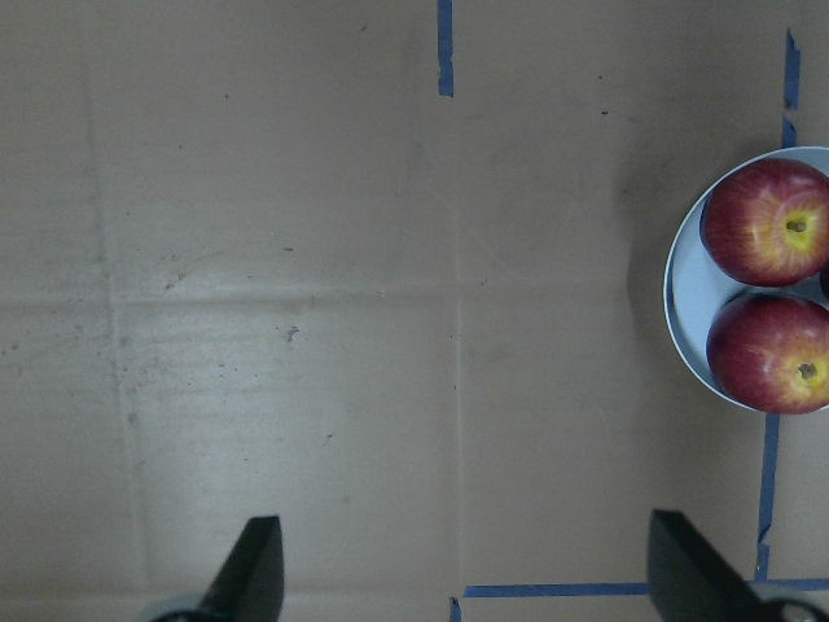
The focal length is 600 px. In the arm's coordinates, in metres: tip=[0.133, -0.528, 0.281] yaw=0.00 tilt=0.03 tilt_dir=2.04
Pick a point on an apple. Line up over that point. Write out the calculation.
Apple: at (764, 230)
Going straight down, the gripper lands at: (441, 361)
Error right in the image ≈ 0.189 m
Error up in the image ≈ 0.085 m
Image right, in the arm's axes = (cos(yaw), sin(yaw)) = (cos(0.00), sin(0.00)) = (1.000, 0.000)
Image up, in the arm's axes = (-sin(yaw), cos(yaw)) = (0.000, 1.000)
Move = error right × image right + error up × image up = 0.189 × (1.000, 0.000) + 0.085 × (0.000, 1.000) = (0.189, 0.085) m
Target = tip + move = (0.133, -0.528) + (0.189, 0.085) = (0.322, -0.443) m
Distance to move = √(0.189² + 0.085²) = 0.207 m
Already lined up (within 0.02 m)? 0.207 ≥ 0.02, so no
